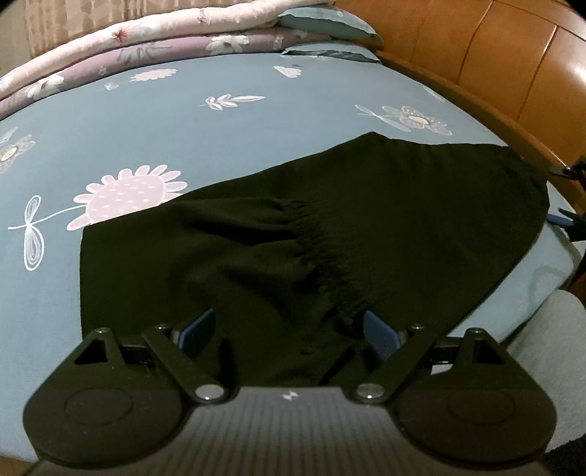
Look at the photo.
Depth-wise, the point at <439, 149> or the point at <388, 264>: which comes first? Answer: It looks like the point at <388, 264> is nearer.
Which is closer to where the photo was taken from, the point at <255, 369> or the point at <246, 60>? Answer: The point at <255, 369> is nearer.
The point at <462, 364> and the point at <123, 271>: which of them is farther from the lens? Answer: the point at <123, 271>
depth of the point at <368, 252>
Use m. Answer: 0.242 metres from the camera.
Please compute the straight-line distance between the point at <388, 264> and the point at <123, 271>. Use m. Answer: Just about 0.226 metres.
